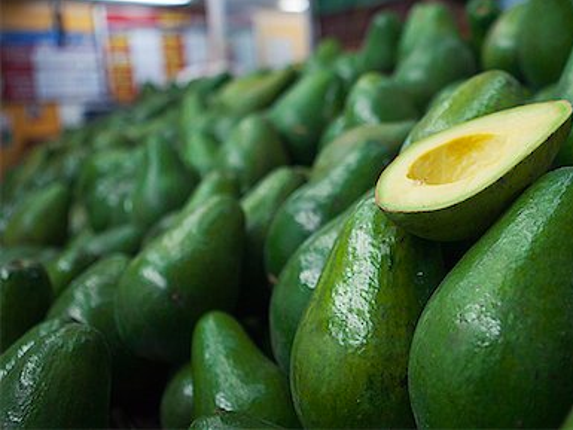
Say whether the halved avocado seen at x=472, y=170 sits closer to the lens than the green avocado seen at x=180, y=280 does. yep
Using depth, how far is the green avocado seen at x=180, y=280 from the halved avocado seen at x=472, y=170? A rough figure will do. 280 millimeters
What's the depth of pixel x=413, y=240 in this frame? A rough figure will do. 657 millimeters
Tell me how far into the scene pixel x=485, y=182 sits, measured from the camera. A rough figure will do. 611 millimeters
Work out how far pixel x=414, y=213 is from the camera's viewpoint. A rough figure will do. 621 millimeters
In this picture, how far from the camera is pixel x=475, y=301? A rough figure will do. 586 millimeters
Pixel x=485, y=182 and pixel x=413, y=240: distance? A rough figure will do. 68 millimeters
